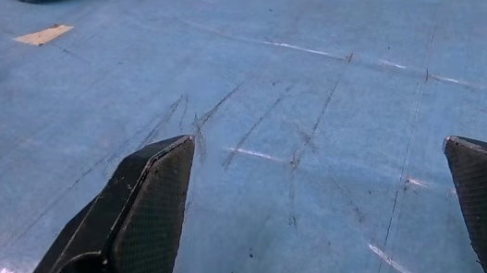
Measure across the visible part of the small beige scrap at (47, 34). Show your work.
True size ~ 2.9 cm
Edge pixels: (24, 42), (72, 27)
Apparent size = sqrt((72 - 24)**2 + (42 - 27)**2) = 50 px
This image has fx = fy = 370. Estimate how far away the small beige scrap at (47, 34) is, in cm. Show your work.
Depth = focal length * true size / apparent size = 370 * 2.9 / 50 = 21.5 cm
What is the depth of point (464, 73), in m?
0.164
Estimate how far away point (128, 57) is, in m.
0.200
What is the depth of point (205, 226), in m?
0.116
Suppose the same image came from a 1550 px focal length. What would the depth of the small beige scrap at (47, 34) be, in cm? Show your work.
Depth = focal length * true size / apparent size = 1550 * 2.9 / 50 = 89.9 cm
